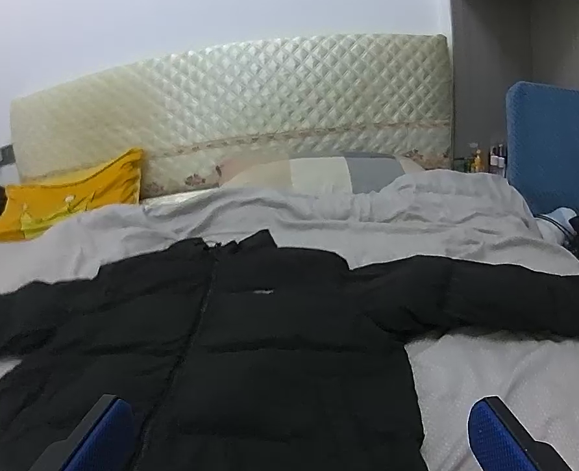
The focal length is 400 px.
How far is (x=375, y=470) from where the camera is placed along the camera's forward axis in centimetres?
30.0

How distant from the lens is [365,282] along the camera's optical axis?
63.6 centimetres

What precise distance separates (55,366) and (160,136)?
3.542 feet

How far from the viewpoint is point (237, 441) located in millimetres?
340

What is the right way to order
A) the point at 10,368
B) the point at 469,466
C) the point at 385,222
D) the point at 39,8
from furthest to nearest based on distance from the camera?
the point at 39,8 → the point at 385,222 → the point at 10,368 → the point at 469,466

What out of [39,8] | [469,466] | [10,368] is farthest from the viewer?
[39,8]

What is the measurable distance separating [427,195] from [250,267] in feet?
1.79

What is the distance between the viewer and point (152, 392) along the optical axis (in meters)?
0.42

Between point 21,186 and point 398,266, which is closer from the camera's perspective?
point 398,266

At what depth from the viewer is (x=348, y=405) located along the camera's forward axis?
399 mm

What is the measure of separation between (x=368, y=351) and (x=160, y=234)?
0.61 metres

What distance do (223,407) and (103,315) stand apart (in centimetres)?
32.9

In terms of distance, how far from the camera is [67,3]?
1.25 metres

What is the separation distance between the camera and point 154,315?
596mm

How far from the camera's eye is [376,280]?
24.51 inches

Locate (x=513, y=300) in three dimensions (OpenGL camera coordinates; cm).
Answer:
(32.3, -8.6, -50.3)

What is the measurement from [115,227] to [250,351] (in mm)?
615

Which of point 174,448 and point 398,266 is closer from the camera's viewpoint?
point 174,448

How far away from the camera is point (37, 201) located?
4.117 ft

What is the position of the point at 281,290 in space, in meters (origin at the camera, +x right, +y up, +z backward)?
(-0.013, -0.089, -0.636)

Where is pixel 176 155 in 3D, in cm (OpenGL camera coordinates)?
(-41.8, 30.4, -142.6)

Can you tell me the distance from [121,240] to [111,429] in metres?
0.88
